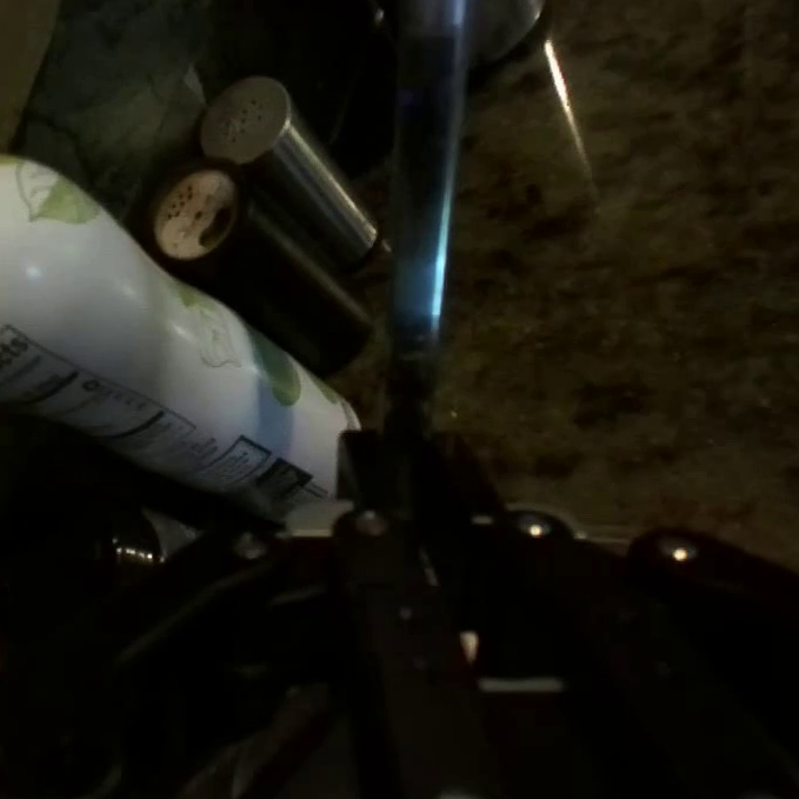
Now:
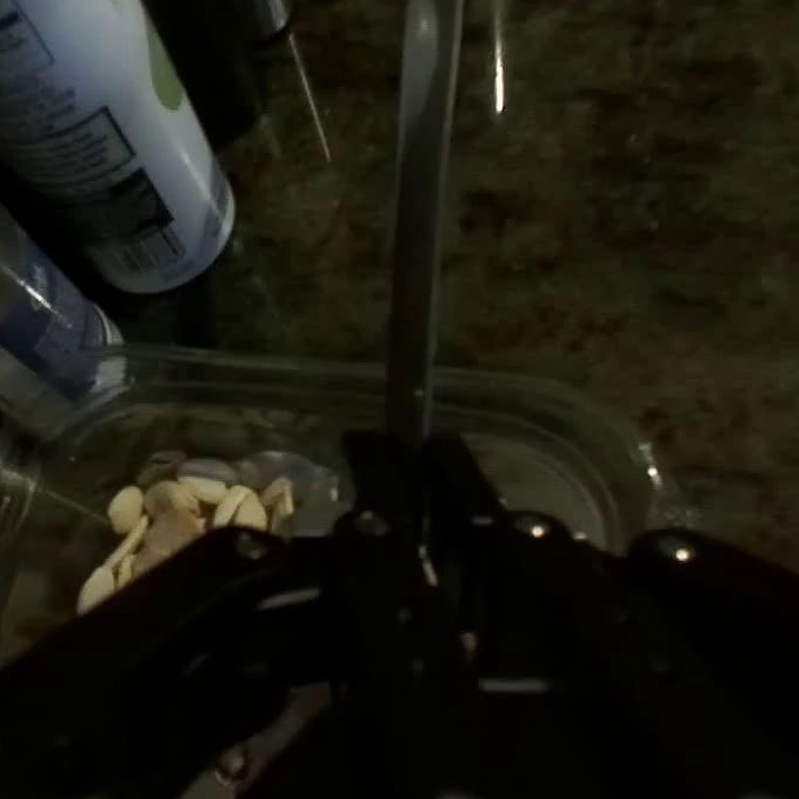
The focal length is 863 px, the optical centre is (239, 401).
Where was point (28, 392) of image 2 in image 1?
hidden
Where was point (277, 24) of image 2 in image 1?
[367, 242]
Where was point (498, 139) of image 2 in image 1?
[594, 330]
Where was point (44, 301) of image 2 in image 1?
hidden
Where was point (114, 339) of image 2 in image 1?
hidden
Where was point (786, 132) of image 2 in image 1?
out of view
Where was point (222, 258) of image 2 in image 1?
hidden
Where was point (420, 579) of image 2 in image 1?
on the gripper
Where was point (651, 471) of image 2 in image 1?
out of view
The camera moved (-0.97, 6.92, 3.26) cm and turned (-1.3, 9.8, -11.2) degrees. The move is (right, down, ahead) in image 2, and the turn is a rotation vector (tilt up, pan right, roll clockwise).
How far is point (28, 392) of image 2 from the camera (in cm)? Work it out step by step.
In image 1: hidden, so can't triangulate
Depth by eye ~ 23.2 cm
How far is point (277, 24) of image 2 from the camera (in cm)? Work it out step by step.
In image 1: (367, 242)
Lens distortion: small
With the camera's turn undone = (367, 242) rotated by (1.3, -9.8, 11.2) degrees = (250, 237)
Disparity in y = 237 - 24 = 213 px
Pixels from centre = 237 - 401 = -164 px
Depth = (focal length * move down - pixels from centre * move ahead) / disparity = (863 * 6.92 - (-164) * 3.26) / 213 = (5971.96 - (-534.64)) / 213 = 6506.6 / 213 = 30.5 cm
